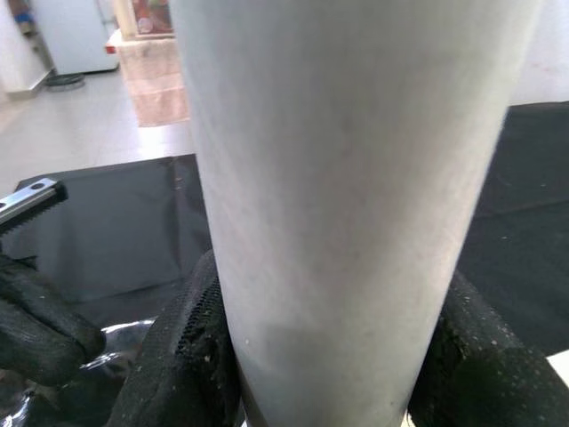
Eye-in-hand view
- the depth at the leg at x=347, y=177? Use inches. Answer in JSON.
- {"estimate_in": 2.0}
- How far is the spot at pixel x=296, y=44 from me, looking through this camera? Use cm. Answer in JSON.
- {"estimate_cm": 4.2}
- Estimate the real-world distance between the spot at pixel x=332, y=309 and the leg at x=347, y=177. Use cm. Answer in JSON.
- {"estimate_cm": 1.9}
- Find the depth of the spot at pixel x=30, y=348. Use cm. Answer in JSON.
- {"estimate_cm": 13.3}
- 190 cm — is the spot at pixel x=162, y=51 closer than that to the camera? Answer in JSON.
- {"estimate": true}
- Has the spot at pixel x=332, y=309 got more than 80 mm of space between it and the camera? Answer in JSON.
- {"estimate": false}
